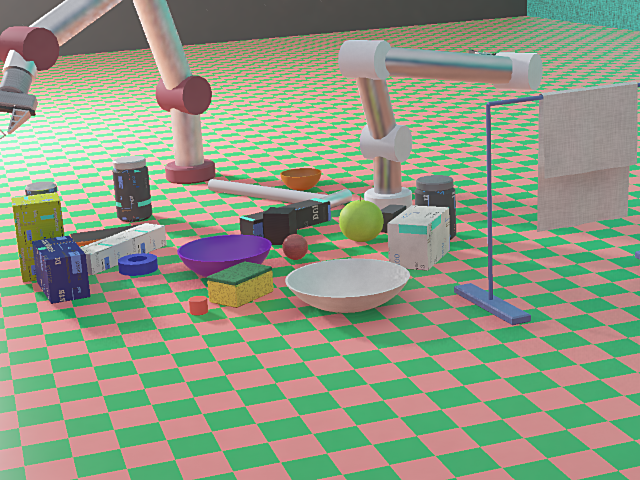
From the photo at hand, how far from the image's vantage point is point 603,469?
3.699ft

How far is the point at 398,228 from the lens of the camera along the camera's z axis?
1780mm

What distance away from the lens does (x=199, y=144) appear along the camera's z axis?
2.477 metres

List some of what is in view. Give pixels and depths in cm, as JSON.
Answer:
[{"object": "bowl", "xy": [347, 284], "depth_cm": 170.5}]

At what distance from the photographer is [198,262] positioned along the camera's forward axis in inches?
68.99

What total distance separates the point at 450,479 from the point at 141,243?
3.145 ft

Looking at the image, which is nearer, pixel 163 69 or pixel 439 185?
pixel 439 185

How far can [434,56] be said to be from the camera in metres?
2.053

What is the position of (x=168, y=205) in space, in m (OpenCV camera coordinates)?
(-0.307, -0.070, 2.286)

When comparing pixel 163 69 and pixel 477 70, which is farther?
pixel 163 69

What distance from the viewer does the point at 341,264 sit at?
1.723 meters

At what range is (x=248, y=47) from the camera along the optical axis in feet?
16.562

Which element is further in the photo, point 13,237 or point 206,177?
point 206,177

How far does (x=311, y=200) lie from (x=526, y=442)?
38.82 inches

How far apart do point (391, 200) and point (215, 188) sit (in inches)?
17.04

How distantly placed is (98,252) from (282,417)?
2.236 feet

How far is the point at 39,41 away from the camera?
2.211m

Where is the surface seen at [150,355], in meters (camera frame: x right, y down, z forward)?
(-0.224, 0.153, 1.493)
